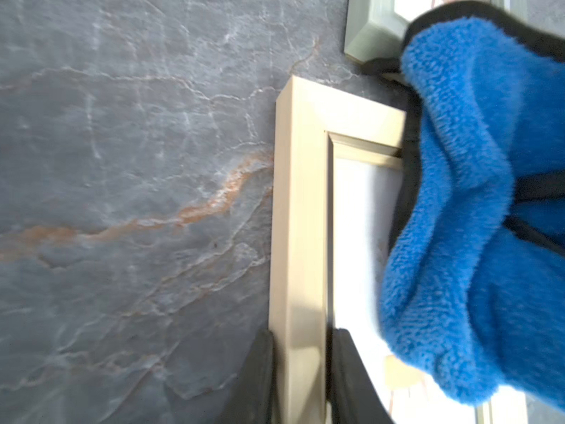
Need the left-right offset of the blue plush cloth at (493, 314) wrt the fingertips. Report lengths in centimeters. right by 7.8 cm
